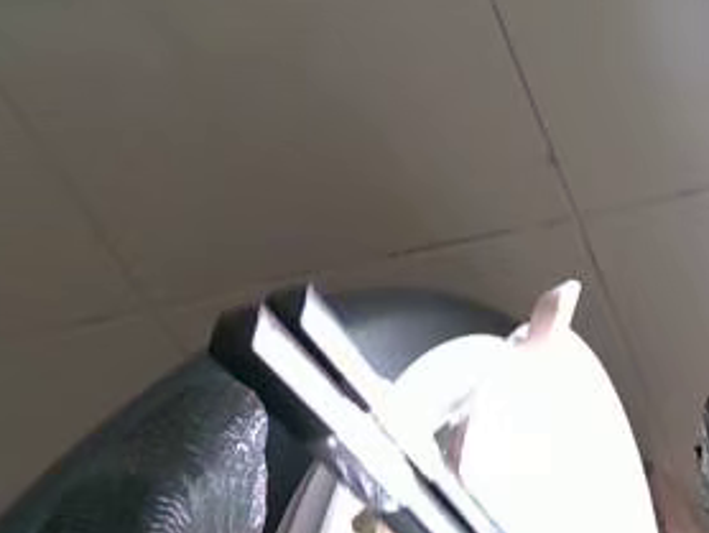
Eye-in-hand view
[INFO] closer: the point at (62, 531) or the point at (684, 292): point at (62, 531)
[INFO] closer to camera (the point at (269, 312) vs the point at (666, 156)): point at (269, 312)
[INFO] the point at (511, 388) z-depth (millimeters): 239
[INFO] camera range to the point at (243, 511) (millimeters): 92
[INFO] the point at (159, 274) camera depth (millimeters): 549
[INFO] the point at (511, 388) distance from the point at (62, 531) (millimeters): 178
